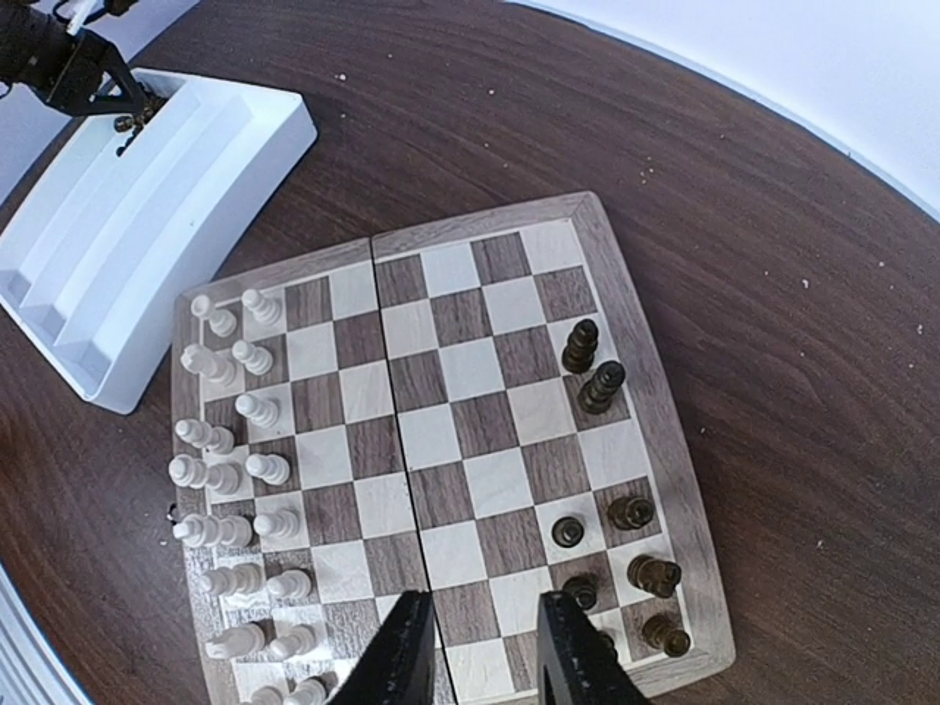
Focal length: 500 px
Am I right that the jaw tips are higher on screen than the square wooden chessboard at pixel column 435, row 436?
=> no
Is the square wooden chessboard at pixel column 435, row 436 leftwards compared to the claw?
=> yes
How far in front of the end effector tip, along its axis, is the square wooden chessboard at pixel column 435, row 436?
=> 14.9 cm
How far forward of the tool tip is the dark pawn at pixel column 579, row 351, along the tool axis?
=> 15.2 cm
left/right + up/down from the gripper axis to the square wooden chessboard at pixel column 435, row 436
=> 2.4 cm left, 5.5 cm down
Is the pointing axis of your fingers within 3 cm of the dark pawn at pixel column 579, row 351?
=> no
